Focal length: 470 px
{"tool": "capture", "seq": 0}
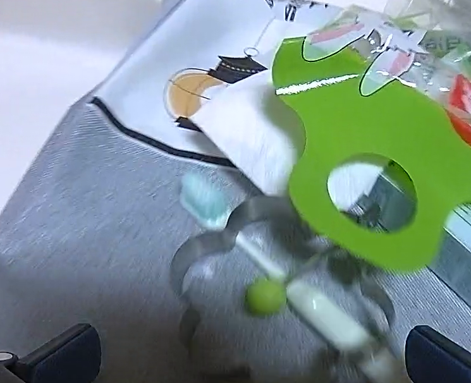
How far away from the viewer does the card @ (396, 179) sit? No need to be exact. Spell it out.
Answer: Seven inches
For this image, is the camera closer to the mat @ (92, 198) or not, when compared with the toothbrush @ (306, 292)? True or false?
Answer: False
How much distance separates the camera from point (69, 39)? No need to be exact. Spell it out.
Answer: Thirteen inches
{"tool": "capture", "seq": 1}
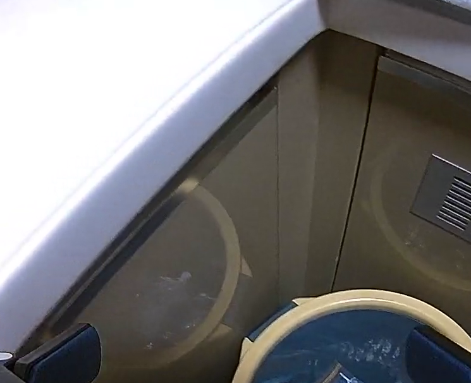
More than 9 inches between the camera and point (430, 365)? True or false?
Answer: False
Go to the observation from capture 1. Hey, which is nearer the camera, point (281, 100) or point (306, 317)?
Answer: Point (281, 100)
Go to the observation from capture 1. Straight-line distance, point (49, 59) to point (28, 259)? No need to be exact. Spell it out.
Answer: Five inches
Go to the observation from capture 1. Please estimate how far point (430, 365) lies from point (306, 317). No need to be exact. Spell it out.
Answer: Fifteen inches
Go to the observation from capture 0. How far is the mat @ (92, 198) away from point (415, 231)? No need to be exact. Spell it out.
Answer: Six inches
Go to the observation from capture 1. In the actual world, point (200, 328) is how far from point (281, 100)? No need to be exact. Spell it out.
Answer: Eight inches
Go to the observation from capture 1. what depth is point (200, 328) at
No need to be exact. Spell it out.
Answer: Sixteen inches
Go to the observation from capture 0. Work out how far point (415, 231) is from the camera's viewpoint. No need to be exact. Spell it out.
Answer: Six inches
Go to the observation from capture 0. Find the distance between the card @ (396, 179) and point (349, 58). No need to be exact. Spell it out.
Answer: Two inches
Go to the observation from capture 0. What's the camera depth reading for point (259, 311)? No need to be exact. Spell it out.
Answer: Seven inches
